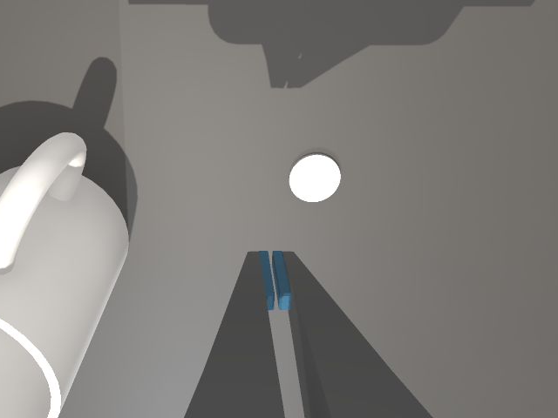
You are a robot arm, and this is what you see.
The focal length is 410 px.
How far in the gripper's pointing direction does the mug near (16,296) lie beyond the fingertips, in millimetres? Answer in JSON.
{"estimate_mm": 8}
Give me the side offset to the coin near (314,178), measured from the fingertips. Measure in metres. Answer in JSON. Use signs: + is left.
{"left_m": -0.029}
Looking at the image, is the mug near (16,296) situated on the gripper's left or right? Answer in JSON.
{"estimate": "left"}
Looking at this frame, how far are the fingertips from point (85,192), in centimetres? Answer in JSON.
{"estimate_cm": 11.0}
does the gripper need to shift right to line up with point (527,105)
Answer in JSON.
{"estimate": true}
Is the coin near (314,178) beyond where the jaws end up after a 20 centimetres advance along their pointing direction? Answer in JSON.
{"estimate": false}
